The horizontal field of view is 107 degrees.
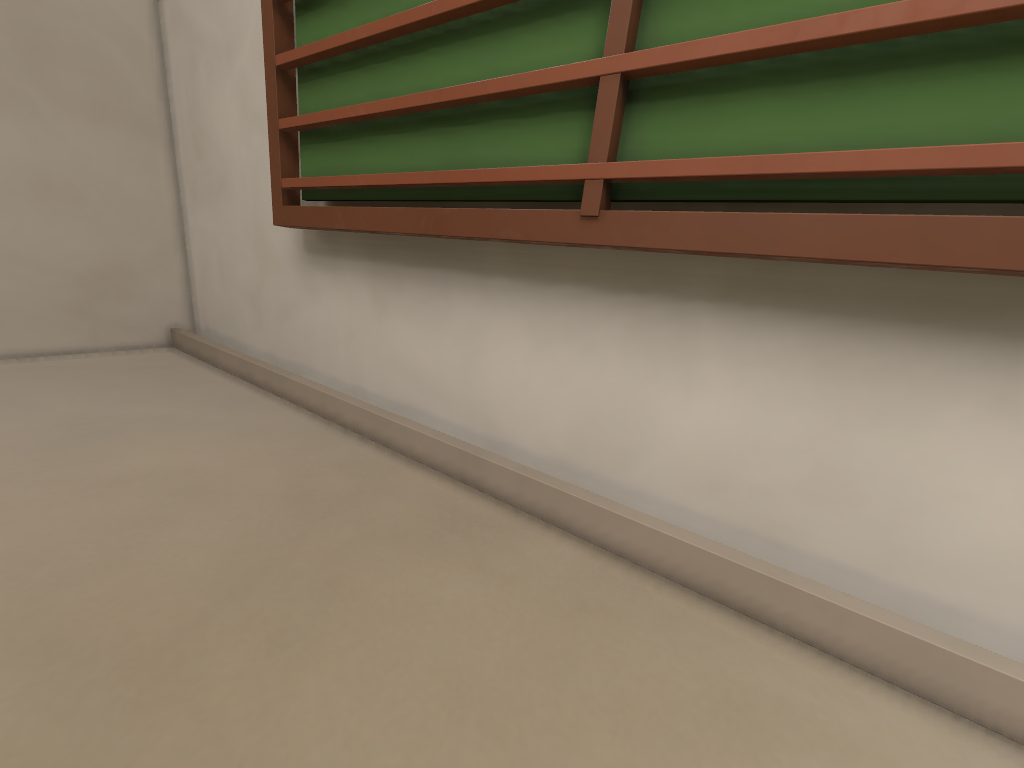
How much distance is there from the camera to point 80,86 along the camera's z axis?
1.253m

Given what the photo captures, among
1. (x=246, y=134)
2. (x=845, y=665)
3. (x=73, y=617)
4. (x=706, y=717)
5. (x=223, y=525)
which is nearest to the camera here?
(x=706, y=717)

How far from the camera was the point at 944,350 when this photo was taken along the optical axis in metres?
0.475

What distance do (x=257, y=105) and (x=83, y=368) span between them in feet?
3.376

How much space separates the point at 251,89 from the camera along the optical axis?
1.147 metres

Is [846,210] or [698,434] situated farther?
[698,434]

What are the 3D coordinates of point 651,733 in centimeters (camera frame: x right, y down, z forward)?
(14.9, 37.4, 40.6)

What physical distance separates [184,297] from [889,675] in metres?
2.312

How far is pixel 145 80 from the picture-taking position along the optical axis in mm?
1372

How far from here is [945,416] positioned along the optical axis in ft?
1.592

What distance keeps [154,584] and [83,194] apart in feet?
5.190

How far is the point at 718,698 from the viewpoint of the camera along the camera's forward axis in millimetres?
450

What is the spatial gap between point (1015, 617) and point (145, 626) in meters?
1.081

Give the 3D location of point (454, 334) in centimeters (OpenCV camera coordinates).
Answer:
(-13.5, -11.6, 89.3)

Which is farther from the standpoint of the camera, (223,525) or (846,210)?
(223,525)

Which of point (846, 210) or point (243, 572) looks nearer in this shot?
point (846, 210)

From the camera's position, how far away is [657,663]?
0.483 m

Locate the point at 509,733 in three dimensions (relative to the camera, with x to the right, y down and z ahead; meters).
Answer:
(-0.003, 0.360, 0.391)

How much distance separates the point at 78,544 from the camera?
56.1cm

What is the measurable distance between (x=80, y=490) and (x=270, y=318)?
77.0 cm

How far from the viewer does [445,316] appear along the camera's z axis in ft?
2.945

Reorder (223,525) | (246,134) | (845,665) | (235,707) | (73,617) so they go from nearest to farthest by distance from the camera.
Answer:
(235,707) → (73,617) → (845,665) → (223,525) → (246,134)

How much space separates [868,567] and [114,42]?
8.102 ft
